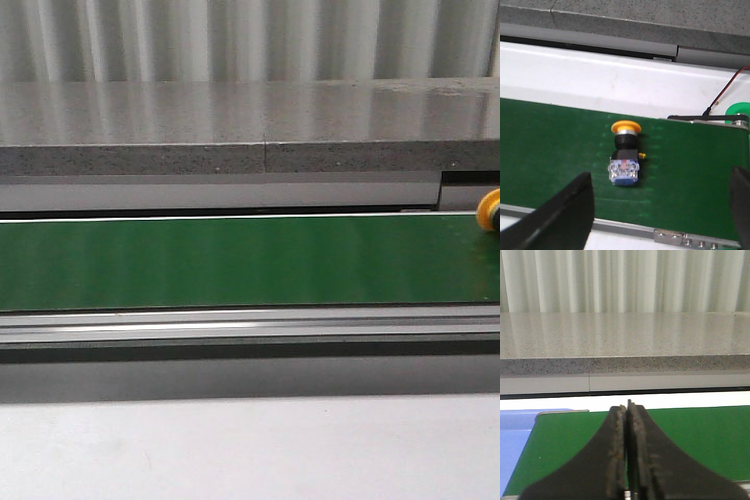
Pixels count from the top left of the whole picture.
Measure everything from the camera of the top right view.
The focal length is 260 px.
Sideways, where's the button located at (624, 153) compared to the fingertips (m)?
left: 0.045 metres
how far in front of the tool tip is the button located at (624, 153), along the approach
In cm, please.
17.3 centimetres
